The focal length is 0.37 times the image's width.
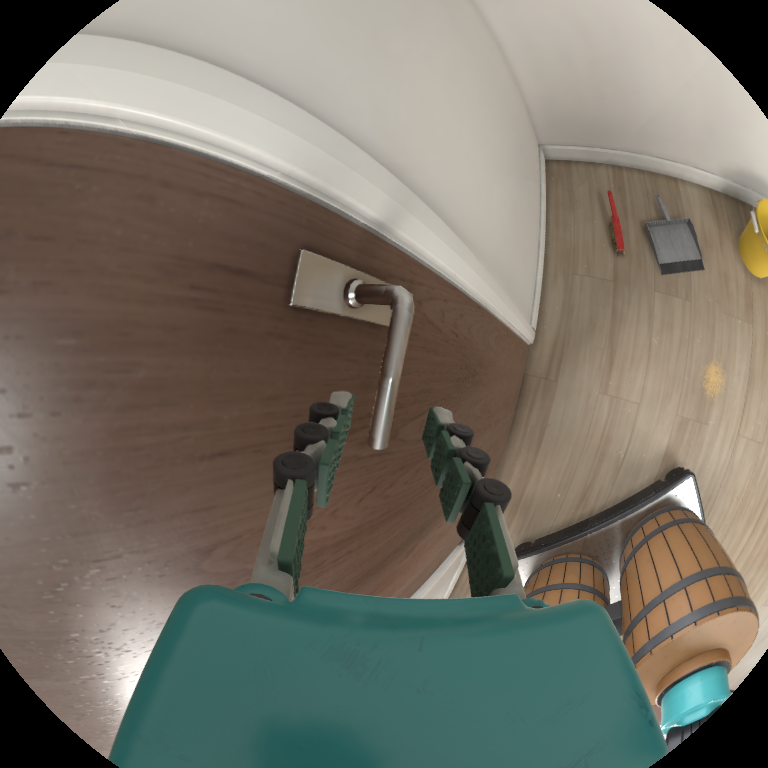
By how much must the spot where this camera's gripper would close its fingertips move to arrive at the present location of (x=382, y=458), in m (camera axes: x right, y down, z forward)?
(-0.005, 0.064, 0.183)

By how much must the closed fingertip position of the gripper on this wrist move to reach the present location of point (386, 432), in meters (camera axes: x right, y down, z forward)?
(-0.001, 0.011, 0.061)

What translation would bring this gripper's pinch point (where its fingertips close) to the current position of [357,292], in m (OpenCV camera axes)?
(-0.024, -0.097, 0.065)

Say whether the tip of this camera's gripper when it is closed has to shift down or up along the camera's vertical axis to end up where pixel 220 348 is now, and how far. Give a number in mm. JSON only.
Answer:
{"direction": "up", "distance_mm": 47}

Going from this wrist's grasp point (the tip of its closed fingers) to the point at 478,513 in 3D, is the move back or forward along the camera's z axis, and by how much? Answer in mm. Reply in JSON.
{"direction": "back", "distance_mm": 58}

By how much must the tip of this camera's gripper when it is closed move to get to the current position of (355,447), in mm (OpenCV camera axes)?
(-33, 40, 136)

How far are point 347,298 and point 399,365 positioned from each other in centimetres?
7.2

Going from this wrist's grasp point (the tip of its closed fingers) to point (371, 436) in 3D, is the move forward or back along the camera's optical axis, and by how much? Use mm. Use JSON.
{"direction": "forward", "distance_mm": 62}

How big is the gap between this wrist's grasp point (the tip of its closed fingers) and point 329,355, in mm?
105

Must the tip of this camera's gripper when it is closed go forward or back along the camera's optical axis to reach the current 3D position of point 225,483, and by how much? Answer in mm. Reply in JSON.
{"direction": "forward", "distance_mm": 24}

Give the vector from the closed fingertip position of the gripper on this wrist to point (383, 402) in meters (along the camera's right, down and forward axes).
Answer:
(-0.004, -0.012, 0.051)

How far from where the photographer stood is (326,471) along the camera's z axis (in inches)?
3.69

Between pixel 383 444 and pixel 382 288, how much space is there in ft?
0.38

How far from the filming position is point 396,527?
41.8cm

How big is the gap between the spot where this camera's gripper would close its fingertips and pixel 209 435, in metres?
0.12

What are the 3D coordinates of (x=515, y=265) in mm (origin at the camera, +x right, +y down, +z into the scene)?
(343, -310, 635)

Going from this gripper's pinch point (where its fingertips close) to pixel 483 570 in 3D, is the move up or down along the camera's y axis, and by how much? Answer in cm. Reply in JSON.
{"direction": "down", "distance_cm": 3.1}

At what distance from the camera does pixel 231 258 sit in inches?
5.58

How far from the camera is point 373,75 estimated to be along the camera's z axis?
0.16 m
